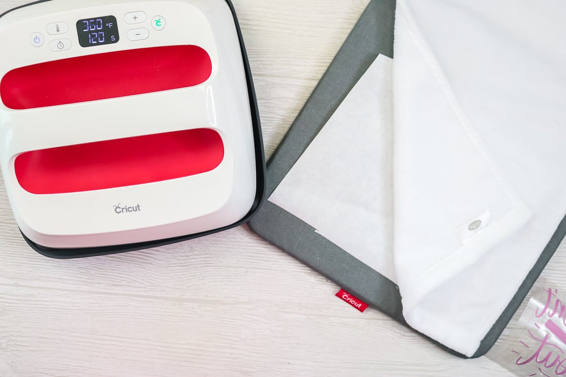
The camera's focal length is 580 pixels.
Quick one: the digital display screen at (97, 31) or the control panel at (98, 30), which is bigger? the control panel
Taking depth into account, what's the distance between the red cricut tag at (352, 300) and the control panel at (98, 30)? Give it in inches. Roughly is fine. 15in
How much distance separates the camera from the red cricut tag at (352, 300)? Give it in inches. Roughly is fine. 25in
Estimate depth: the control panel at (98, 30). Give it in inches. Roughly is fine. 21in
